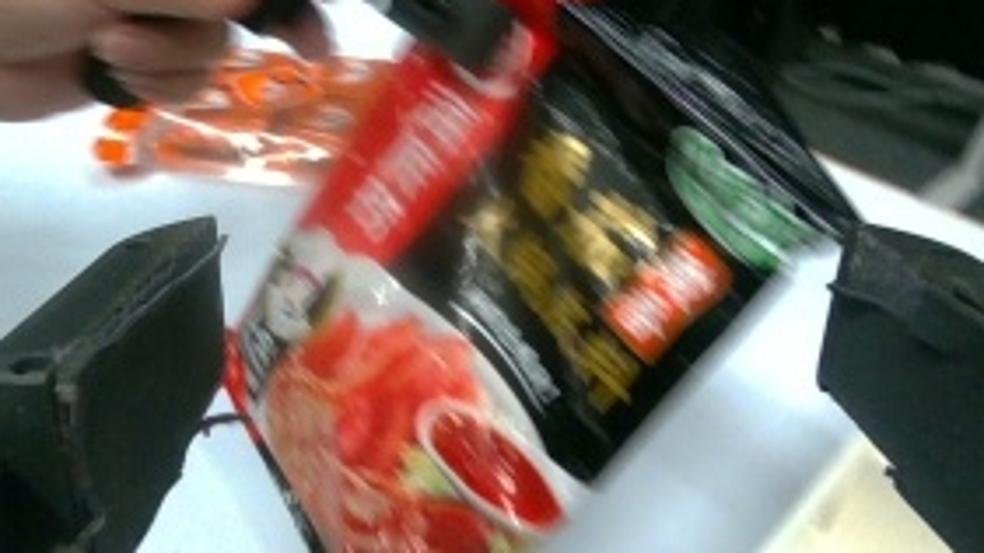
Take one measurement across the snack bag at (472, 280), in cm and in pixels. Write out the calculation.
True span ≈ 19.0 cm
Edge pixels: (281, 482), (689, 54)
Apparent span = √((689 − 281)² + (482 − 54)²) = 591 px
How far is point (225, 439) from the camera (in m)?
0.313
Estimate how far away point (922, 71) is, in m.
2.020
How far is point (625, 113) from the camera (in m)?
0.209
